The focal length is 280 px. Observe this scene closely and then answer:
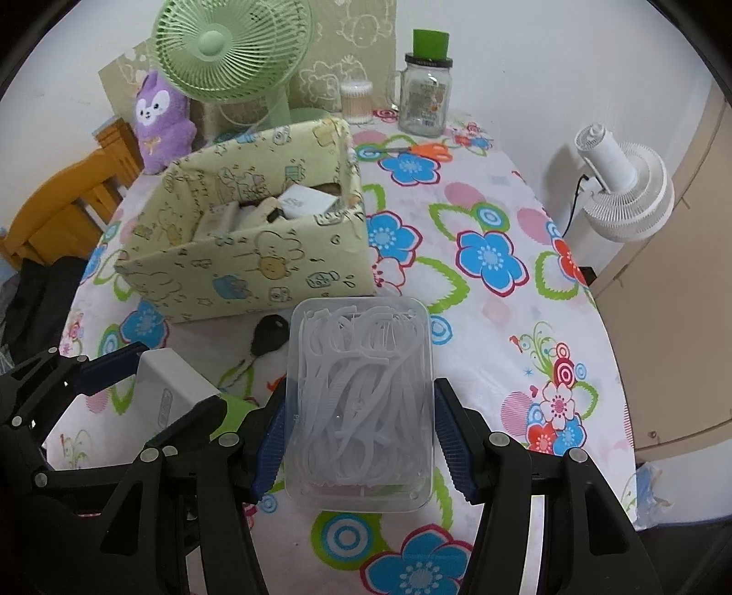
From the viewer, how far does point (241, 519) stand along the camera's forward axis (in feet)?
0.15

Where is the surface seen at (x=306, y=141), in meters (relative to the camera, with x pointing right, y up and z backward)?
(-0.057, 0.170, -0.237)

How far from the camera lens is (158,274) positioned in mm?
166

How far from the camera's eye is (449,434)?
3.38 inches

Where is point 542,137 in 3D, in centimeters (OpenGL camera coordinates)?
(44.1, 43.5, -48.9)

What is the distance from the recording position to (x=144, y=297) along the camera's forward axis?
188mm

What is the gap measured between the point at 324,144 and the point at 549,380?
0.31 metres

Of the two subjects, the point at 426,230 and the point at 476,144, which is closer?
the point at 426,230

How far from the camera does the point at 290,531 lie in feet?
0.51

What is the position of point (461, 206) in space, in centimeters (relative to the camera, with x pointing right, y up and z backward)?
(11.5, 12.6, -30.1)

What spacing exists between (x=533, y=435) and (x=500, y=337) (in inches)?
3.57

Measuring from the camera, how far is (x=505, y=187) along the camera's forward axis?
0.32 metres

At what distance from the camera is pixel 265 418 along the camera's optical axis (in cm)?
8.7

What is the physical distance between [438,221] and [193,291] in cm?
25.0

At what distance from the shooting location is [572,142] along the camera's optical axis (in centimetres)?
48.5

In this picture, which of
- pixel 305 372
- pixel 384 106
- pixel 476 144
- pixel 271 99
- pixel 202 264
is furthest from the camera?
pixel 384 106

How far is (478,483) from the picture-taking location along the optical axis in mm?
60

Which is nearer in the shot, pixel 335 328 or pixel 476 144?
pixel 335 328

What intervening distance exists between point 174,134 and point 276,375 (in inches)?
18.42

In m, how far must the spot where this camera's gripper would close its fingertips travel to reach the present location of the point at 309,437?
0.04

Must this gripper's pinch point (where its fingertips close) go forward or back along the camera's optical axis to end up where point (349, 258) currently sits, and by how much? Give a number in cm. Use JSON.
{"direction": "forward", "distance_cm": 5.3}

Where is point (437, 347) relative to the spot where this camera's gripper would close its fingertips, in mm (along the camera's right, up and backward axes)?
(59, 9, -92)

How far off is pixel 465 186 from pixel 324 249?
24.6cm

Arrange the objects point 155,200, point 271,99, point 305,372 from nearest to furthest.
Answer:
point 305,372, point 155,200, point 271,99

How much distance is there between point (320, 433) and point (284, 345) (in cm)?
13.5

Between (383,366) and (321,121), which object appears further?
(321,121)

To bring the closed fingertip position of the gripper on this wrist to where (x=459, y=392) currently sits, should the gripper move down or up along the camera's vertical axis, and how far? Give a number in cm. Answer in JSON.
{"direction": "down", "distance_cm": 2.5}
